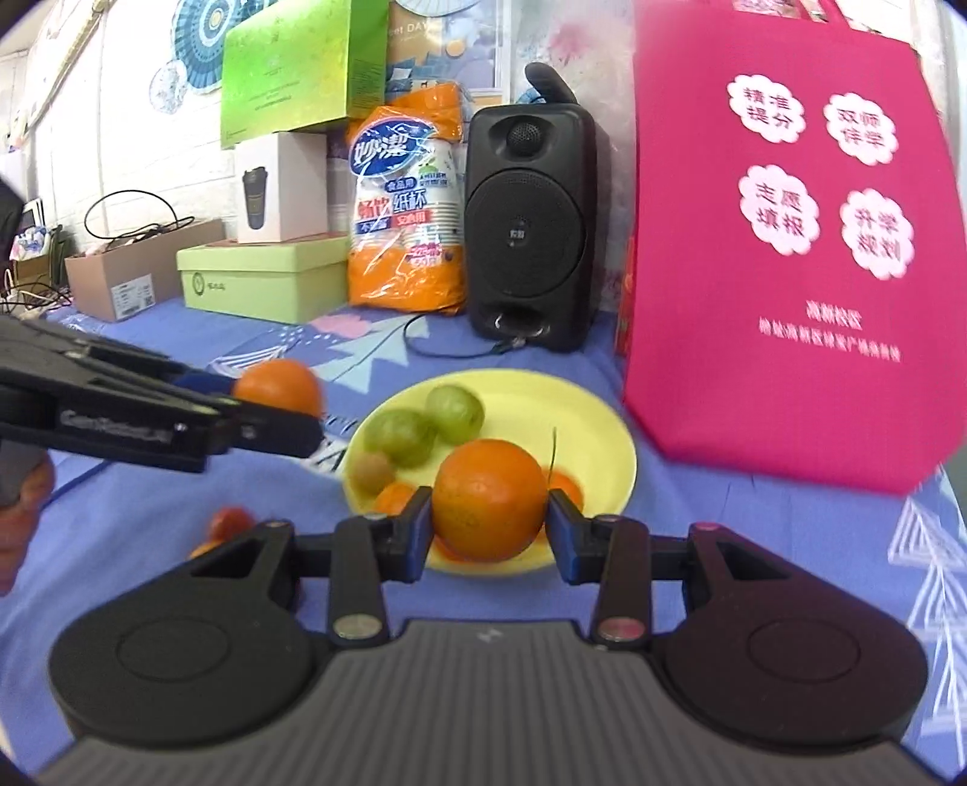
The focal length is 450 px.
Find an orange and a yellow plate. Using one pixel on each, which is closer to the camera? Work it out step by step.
Orange: at (491, 487), depth ~ 12.3 cm
Yellow plate: at (525, 405), depth ~ 34.6 cm
Depths: 12.3 < 34.6
Closer: orange
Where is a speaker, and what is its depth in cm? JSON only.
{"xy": [535, 219], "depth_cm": 37.8}
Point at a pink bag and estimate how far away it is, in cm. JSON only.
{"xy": [801, 323], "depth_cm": 25.4}
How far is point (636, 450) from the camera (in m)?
0.287
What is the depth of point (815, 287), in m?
0.251
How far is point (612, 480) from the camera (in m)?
0.265
